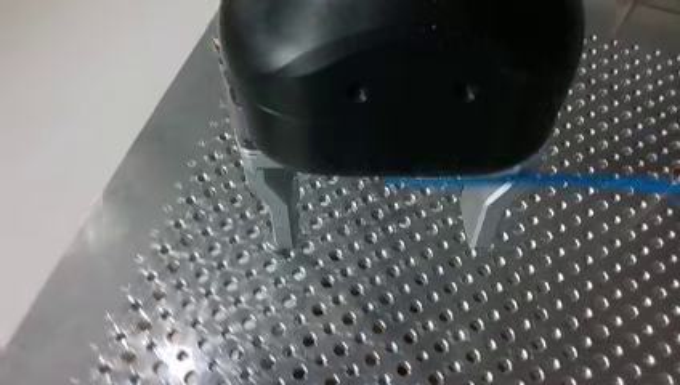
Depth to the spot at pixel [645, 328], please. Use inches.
Roughly 12.6 in.
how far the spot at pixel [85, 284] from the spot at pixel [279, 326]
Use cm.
Somewhere around 12.7 cm.
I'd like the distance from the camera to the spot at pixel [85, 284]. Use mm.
Roughly 313 mm from the viewpoint.
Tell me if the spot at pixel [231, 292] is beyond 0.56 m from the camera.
No
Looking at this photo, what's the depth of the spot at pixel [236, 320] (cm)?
Around 30.8 cm.
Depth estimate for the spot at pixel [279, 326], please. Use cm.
Approximately 30.8 cm.
